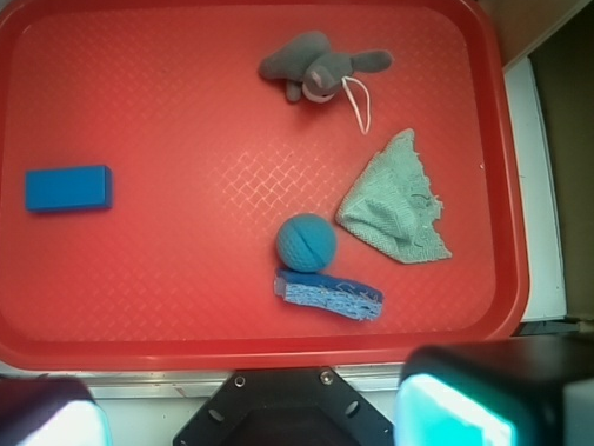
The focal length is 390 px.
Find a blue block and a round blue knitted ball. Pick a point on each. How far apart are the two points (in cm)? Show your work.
Blue block: pixel (69, 188), depth ≈ 27.2 cm
Round blue knitted ball: pixel (306, 243), depth ≈ 25.0 cm
Difference across the image ≈ 16.9 cm
Depth difference = 27.2 - 25.0 = 2.2 cm
Distance = √(difference across the image² + depth difference²) = √(16.9² + 2.2²) = 17.0 cm
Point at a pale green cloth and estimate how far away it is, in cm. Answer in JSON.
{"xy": [398, 200], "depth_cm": 26.9}
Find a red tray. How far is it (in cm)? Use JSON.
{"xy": [193, 100], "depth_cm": 29.2}
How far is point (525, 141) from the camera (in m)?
0.294
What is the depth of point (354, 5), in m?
0.299
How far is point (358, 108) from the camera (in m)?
0.291
